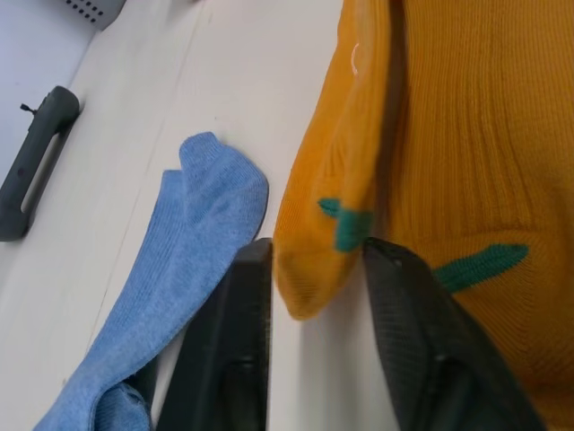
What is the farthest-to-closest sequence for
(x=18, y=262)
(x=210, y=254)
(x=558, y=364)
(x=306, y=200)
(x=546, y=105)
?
(x=18, y=262) → (x=210, y=254) → (x=306, y=200) → (x=546, y=105) → (x=558, y=364)

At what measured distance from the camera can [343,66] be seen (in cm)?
15.1

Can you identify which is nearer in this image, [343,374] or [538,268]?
[538,268]

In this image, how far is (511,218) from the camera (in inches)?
3.64

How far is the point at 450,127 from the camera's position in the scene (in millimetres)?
114

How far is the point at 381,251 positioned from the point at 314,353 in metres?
0.05

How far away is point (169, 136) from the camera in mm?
276

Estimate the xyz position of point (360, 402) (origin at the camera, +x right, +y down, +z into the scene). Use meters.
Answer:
(0.022, 0.057, 0.105)

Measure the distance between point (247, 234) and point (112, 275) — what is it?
5.46 inches

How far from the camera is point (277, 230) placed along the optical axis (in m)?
0.14

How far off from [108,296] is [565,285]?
24.6 cm

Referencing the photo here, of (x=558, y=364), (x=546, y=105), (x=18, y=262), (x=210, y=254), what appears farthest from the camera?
(x=18, y=262)

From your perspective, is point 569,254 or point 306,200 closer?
point 569,254

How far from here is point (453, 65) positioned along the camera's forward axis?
0.12 meters

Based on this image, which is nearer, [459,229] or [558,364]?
[558,364]

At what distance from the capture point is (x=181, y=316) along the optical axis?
0.519 ft

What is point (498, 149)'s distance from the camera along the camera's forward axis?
0.332 feet

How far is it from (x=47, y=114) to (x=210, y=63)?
30.6cm

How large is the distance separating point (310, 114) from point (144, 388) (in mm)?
152

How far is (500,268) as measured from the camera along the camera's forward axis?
0.292 ft

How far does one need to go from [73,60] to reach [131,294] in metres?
0.61

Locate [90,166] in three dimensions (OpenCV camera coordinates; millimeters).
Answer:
(-214, -50, 380)

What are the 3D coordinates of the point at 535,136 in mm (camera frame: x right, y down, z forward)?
(68, -21, 96)
